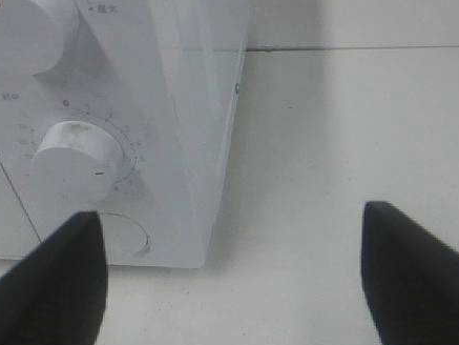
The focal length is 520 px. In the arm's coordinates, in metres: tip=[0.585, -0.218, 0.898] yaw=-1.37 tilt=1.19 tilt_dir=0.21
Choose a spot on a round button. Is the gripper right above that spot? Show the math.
Round button: pixel (20, 19)
Going straight down, the gripper lands: below the image
Gap right in the image ≈ -0.070 m
Gap up in the image ≈ 0.091 m
Image right, in the arm's axes = (cos(yaw), sin(yaw)) = (cos(-1.37), sin(-1.37)) = (0.199, -0.980)
Image up, in the arm's axes = (-sin(yaw), cos(yaw)) = (0.980, 0.199)
Move = gap right × image right + gap up × image up = -0.070 × (0.199, -0.980) + 0.091 × (0.980, 0.199) = (0.075, 0.087) m
Target = tip + move = (0.585, -0.218) + (0.075, 0.087) = (0.660, -0.131) m
Length of the move = √(0.075² + 0.087²) = 0.115 m
Lined up (within 0.02 m)? 0.115 ≥ 0.02, so no
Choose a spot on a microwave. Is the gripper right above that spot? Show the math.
Microwave: pixel (67, 8)
Going straight down, the gripper lands: below the image
Gap right in the image ≈ -0.055 m
Gap up in the image ≈ 0.097 m
Image right, in the arm's axes = (cos(yaw), sin(yaw)) = (cos(-1.37), sin(-1.37)) = (0.199, -0.980)
Image up, in the arm's axes = (-sin(yaw), cos(yaw)) = (0.980, 0.199)
Move = gap right × image right + gap up × image up = -0.055 × (0.199, -0.980) + 0.097 × (0.980, 0.199) = (0.084, 0.073) m
Target = tip + move = (0.585, -0.218) + (0.084, 0.073) = (0.669, -0.145) m
Length of the move = √(0.084² + 0.073²) = 0.111 m
Lined up (within 0.02 m)? 0.111 ≥ 0.02, so no
